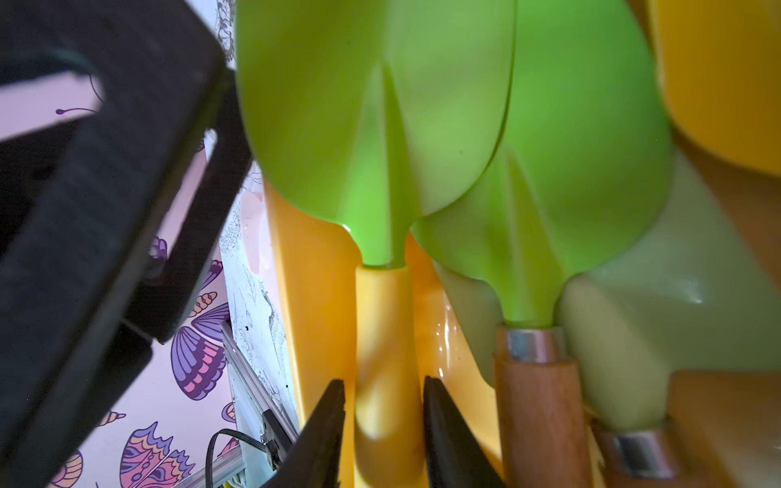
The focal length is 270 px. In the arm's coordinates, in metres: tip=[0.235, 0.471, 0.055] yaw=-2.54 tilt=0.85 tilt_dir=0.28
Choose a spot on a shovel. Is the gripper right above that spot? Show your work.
Shovel: pixel (375, 85)
Going straight down, the gripper lands at: (450, 348)
Error right in the image ≈ -0.001 m
Error up in the image ≈ 0.092 m
Image right, in the arm's axes = (cos(yaw), sin(yaw)) = (cos(-2.54), sin(-2.54)) = (-0.824, -0.566)
Image up, in the arm's axes = (-sin(yaw), cos(yaw)) = (0.566, -0.824)
Move = error right × image right + error up × image up = -0.001 × (-0.824, -0.566) + 0.092 × (0.566, -0.824) = (0.053, -0.075) m
Target = tip + move = (0.235, 0.471) + (0.053, -0.075) = (0.288, 0.396) m
Distance to move = √(0.053² + (-0.075)²) = 0.092 m
Lined up (within 0.02 m)? 0.092 ≥ 0.02, so no
